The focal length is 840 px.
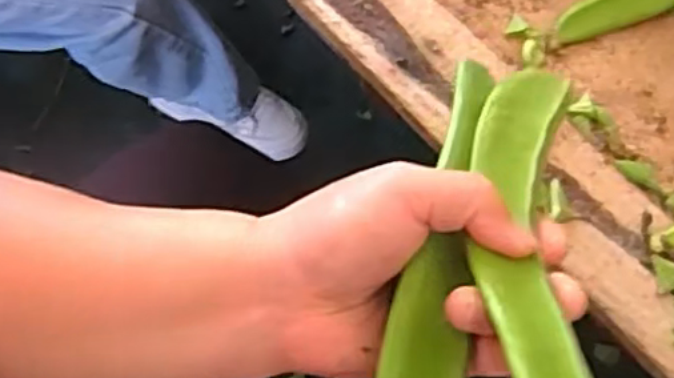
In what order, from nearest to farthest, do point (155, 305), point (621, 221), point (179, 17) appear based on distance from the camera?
point (155, 305)
point (621, 221)
point (179, 17)

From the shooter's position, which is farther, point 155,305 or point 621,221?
point 621,221

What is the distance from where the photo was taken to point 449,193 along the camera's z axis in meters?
0.298

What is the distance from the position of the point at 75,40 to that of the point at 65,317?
1.653 feet

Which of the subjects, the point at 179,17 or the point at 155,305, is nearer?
the point at 155,305

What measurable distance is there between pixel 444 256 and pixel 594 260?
167 mm

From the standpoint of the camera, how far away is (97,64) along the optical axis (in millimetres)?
811

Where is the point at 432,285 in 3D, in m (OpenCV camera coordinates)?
(0.034, 0.035, 0.308)

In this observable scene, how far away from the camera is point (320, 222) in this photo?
1.003 feet

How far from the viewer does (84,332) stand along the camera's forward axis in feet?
1.020

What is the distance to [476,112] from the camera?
36.4 cm

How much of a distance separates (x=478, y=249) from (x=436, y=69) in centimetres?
21.4

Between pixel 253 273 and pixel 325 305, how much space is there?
0.028 meters

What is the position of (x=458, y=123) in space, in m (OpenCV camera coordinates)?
(0.052, -0.028, 0.358)

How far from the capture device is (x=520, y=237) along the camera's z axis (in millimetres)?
310

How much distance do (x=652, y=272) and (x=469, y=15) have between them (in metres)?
0.191

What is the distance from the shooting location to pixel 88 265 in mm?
310

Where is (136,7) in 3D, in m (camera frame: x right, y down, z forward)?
(-0.175, -0.158, 0.718)

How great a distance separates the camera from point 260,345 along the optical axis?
0.313 m

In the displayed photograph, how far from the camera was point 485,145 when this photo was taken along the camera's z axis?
0.350 metres

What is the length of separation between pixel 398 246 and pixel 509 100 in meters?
0.104

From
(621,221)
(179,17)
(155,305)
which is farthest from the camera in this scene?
(179,17)
